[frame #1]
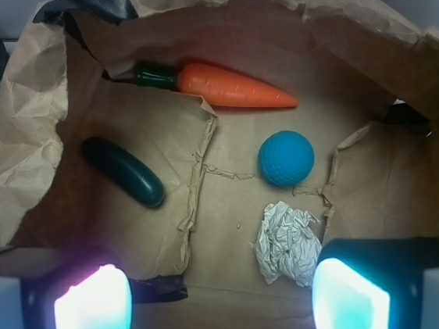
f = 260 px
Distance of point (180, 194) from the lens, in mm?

199

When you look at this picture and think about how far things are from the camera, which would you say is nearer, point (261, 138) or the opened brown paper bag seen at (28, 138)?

opened brown paper bag seen at (28, 138)

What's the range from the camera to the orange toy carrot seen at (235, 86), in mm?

196

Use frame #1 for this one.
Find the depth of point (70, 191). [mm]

187

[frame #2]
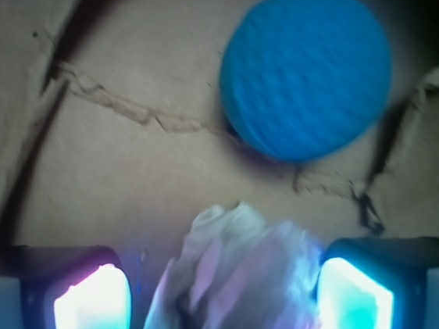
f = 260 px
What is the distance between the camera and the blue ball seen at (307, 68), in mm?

49

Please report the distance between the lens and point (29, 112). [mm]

62

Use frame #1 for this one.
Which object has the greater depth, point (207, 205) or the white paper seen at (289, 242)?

point (207, 205)

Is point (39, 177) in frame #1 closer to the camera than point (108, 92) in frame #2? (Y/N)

N

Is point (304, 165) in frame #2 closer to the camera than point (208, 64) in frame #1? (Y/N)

Y

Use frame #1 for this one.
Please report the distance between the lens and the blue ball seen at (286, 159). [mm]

176

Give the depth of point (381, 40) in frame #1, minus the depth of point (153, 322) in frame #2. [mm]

64

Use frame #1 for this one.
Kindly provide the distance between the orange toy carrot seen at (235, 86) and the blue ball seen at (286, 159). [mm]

67

